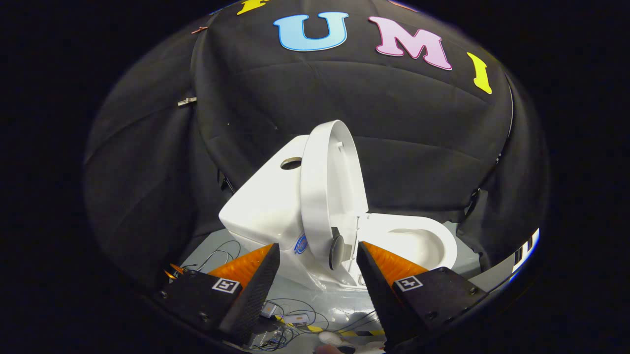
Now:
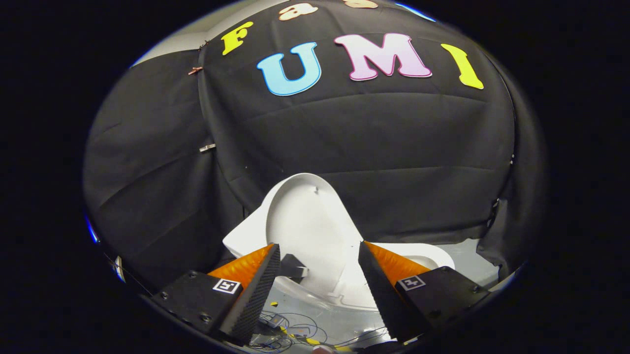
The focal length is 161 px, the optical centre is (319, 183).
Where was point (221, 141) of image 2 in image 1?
[204, 95]
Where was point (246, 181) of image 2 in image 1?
[226, 140]
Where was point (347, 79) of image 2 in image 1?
[372, 50]
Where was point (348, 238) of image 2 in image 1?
[354, 207]
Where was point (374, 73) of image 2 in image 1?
[401, 52]
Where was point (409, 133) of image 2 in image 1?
[419, 111]
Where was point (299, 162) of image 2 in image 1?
[297, 119]
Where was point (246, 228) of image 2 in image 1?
[260, 190]
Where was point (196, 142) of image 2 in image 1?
[176, 95]
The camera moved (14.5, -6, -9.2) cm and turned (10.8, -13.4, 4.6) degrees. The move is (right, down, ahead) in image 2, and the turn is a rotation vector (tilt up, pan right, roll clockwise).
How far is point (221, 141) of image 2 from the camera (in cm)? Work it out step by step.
In image 1: (204, 95)
Lens distortion: too large to triangulate
Depth: about 86.2 cm
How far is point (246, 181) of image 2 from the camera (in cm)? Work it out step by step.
In image 1: (226, 140)
Lens distortion: too large to triangulate
Depth: about 98.0 cm
